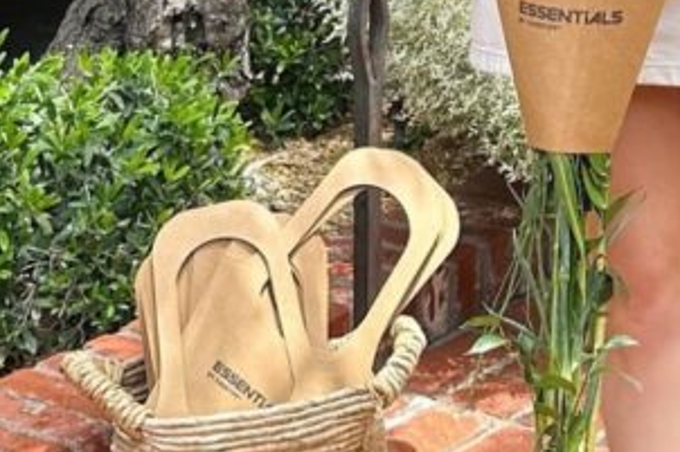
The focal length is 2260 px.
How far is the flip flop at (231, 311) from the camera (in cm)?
280.5
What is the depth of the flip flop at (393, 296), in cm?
281.1
